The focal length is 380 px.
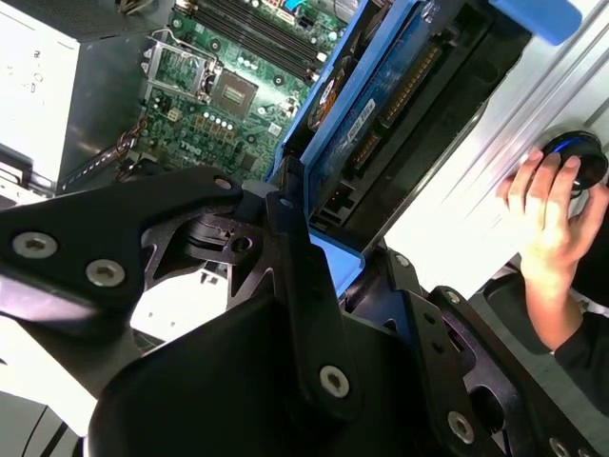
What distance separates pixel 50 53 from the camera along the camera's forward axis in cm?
27.8

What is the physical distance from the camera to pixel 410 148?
123 millimetres

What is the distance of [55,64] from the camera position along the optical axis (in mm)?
282

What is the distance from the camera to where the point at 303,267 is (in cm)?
8.9

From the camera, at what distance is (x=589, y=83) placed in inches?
15.64

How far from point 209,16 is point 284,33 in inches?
3.07

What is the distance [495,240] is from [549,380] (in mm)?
1752

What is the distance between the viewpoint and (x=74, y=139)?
0.331 metres

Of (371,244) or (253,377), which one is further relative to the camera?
(371,244)

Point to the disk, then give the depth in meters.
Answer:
[381,104], 0.122 meters

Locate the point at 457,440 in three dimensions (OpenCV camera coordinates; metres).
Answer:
(0.028, 0.039, 0.068)

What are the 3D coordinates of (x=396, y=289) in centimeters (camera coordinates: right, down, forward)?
(2.7, 1.8, 11.0)

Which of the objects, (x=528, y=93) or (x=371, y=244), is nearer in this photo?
(x=371, y=244)

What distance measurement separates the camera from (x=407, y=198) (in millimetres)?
130

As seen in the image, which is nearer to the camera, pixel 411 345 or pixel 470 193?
pixel 411 345

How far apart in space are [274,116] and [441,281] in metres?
0.336

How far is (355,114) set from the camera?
0.458 ft

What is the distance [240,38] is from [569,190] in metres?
0.377
